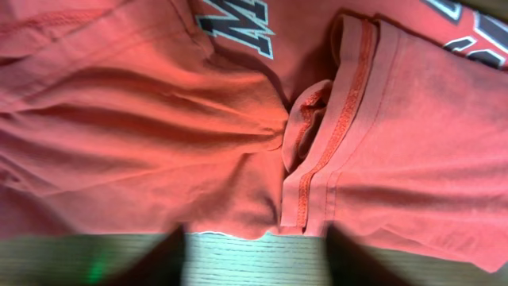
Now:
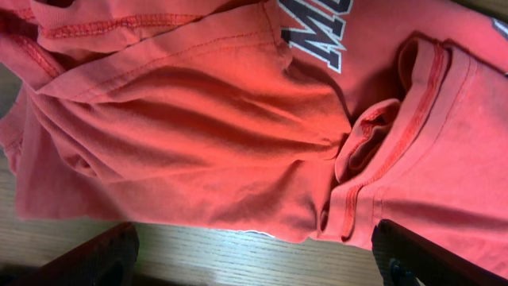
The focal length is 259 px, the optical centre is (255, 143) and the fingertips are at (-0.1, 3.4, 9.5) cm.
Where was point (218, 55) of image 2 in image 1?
[138, 50]
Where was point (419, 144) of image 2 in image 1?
[359, 124]
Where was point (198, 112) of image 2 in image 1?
[130, 112]
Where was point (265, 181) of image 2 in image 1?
[216, 179]
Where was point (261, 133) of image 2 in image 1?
[200, 128]
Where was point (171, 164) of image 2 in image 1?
[110, 169]
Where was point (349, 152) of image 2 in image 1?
[295, 140]
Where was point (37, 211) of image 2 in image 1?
out of view
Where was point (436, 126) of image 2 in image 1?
[373, 104]
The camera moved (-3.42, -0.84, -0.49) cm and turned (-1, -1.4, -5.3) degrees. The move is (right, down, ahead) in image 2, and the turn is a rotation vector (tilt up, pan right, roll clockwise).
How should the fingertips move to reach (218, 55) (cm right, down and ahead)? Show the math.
Same point in image 1: (138, 50)
Lens distortion: small
Without the rotation = (138, 50) rotated by (1, 1.4, 5.3) degrees = (154, 36)
Parallax in x = 154 - 218 = -64 px
Pixels from centre = 154 - 255 = -101 px
Depth = (focal length * move right - pixels from centre * move ahead) / parallax = (259 * (-3.42) - (-101) * (-0.49)) / (-64) = (-885.78 - 49.49) / (-64) = -935.27 / (-64) = 14.6 cm
Right of the camera = (x - centre x) * depth / focal length = (218 - 255) * 14.6 / 259 = -2.1 cm
Down from the camera = (y - centre y) * depth / focal length = (55 - 143) * 14.6 / 259 = -5.0 cm
From the fingertips = (right, down, depth) - fingertips = (-2.1, -5.0, 14.6) - (-0.1, 3.4, 9.5) = (-2.0, -8.4, 5.1) cm
Between the fingers? no
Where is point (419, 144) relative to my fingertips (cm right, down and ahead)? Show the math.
Same point in image 1: (359, 124)
Lens distortion: small
Without the rotation = (359, 124) rotated by (1, 1.4, 5.3) degrees = (368, 129)
Parallax in x = 368 - 419 = -51 px
Pixels from centre = 368 - 255 = 113 px
Depth = (focal length * move right - pixels from centre * move ahead) / parallax = (259 * (-3.42) - 113 * (-0.49)) / (-51) = (-885.78 - (-55.37)) / (-51) = -830.41 / (-51) = 16.3 cm
Right of the camera = (x - centre x) * depth / focal length = (419 - 255) * 16.3 / 259 = 10.3 cm
Down from the camera = (y - centre y) * depth / focal length = (144 - 143) * 16.3 / 259 = 0.1 cm
From the fingertips = (right, down, depth) - fingertips = (10.3, 0.1, 16.3) - (-0.1, 3.4, 9.5) = (10.4, -3.3, 6.8) cm
Between the fingers? no
